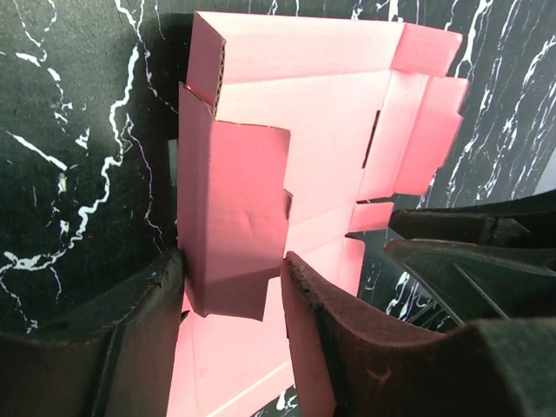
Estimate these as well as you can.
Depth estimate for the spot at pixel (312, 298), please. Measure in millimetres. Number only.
95
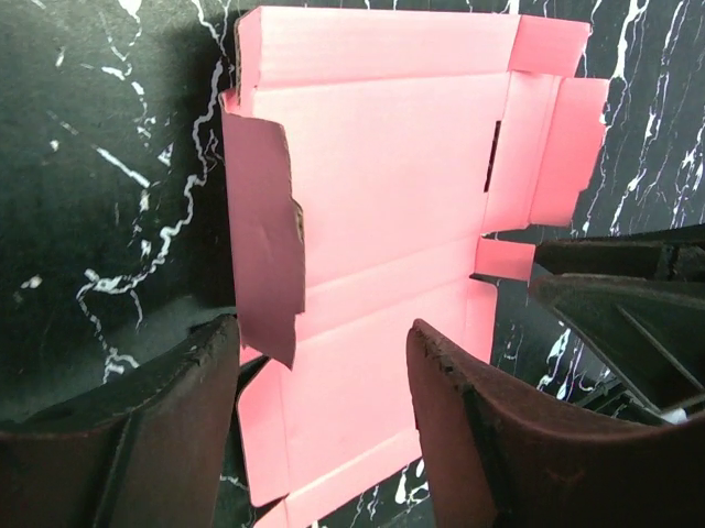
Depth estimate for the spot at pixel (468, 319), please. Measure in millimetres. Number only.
262
